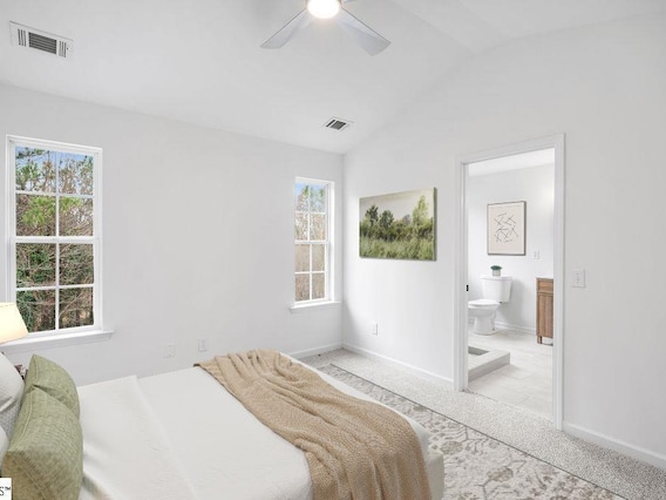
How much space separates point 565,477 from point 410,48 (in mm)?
3177

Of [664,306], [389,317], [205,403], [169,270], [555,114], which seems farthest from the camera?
[389,317]

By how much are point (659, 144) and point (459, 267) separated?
159 cm

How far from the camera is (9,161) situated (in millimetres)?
2721

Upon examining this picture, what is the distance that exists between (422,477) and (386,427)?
0.24 m

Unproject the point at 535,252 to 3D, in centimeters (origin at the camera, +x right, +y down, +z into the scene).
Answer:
(292, 4, 551)

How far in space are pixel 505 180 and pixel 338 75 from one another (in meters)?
3.65

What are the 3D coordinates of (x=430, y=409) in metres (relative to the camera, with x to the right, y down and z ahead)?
(0.79, 1.29, 3.06)

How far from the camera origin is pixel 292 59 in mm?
2964

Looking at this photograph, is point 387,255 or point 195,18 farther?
point 387,255

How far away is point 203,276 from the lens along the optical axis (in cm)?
356

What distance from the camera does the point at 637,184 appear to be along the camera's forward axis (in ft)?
7.95

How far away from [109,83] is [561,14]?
3238mm

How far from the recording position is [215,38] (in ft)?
8.55

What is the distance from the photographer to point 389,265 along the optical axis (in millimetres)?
4094

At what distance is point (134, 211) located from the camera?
316cm

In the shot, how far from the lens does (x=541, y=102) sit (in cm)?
285

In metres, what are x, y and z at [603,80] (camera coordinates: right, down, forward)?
(1.80, -1.13, 2.55)

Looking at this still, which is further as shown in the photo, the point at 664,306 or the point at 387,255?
the point at 387,255

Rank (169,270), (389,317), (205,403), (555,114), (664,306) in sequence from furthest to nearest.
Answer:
(389,317)
(169,270)
(555,114)
(664,306)
(205,403)

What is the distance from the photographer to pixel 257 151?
12.8ft

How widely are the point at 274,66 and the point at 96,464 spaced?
2.84 metres

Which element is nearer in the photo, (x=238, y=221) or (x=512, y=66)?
(x=512, y=66)
